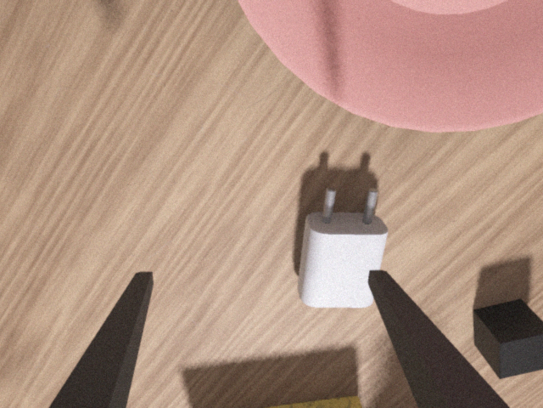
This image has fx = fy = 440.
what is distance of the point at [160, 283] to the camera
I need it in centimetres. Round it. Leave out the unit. 22
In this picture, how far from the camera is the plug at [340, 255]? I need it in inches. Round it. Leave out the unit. 8
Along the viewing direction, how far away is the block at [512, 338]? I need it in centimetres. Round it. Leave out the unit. 23
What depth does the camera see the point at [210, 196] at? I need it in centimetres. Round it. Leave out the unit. 20
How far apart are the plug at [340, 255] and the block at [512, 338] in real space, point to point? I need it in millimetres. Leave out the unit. 103
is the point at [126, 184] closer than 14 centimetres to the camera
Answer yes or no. No
